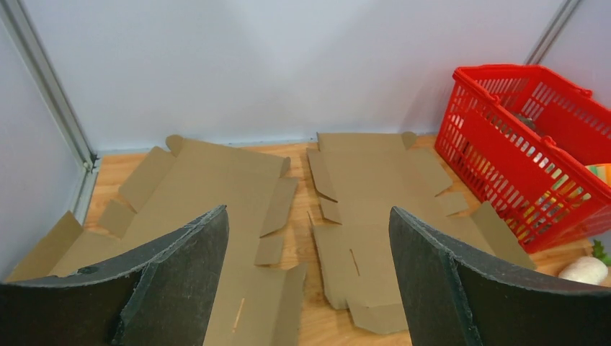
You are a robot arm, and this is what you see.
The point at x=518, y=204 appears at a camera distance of 67.6 centimeters.
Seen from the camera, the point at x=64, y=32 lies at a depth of 56.6 centimeters.
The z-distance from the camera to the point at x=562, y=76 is 83.0 centimeters.
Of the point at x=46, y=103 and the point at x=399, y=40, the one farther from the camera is the point at x=399, y=40.
